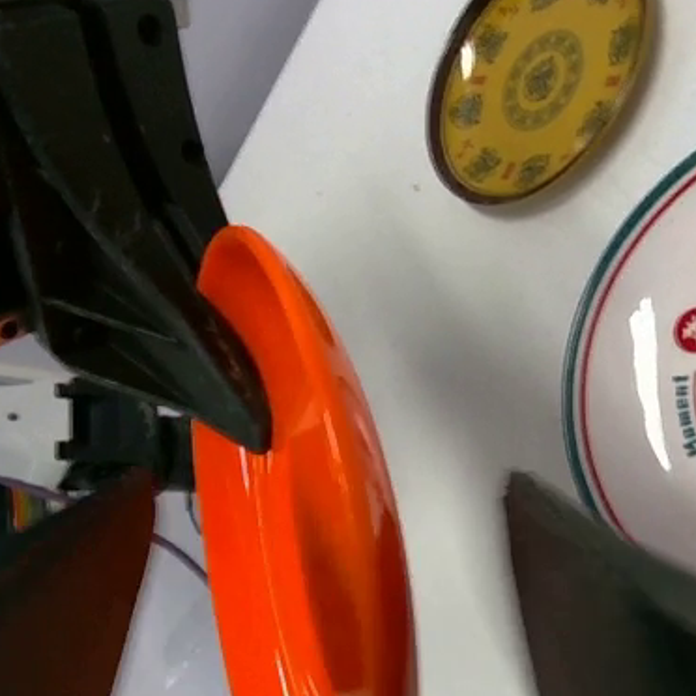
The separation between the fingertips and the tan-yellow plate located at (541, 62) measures 34.3 cm.
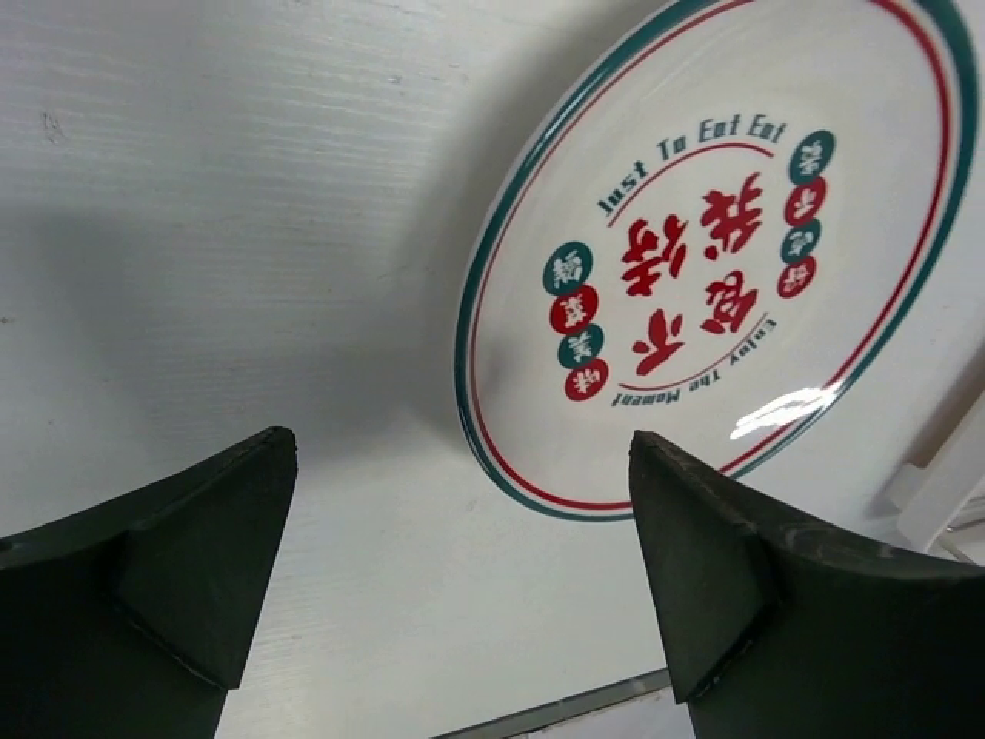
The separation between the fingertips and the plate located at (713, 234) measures 11.5 cm.
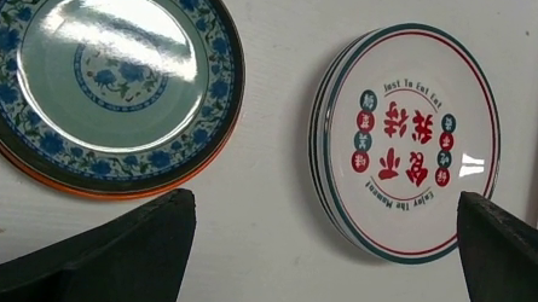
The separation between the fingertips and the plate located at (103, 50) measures 20.4 cm.
